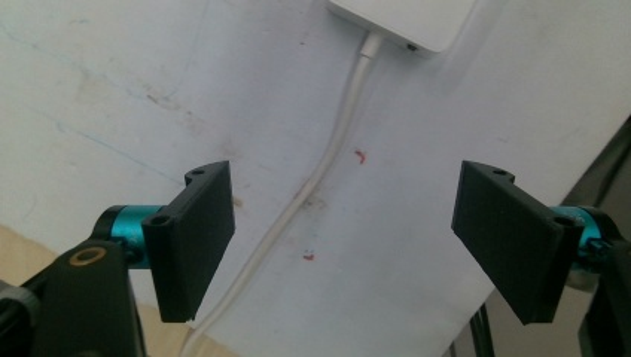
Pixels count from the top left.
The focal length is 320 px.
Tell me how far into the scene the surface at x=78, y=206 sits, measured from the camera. 0.29 meters
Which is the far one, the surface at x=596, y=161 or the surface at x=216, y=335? The surface at x=216, y=335
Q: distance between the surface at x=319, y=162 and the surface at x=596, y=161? 0.19 meters
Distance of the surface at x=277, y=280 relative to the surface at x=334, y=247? 0.06 meters
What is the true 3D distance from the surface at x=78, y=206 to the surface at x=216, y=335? 0.17 meters
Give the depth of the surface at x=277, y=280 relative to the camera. 0.28 meters
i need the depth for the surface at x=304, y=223 0.26 meters
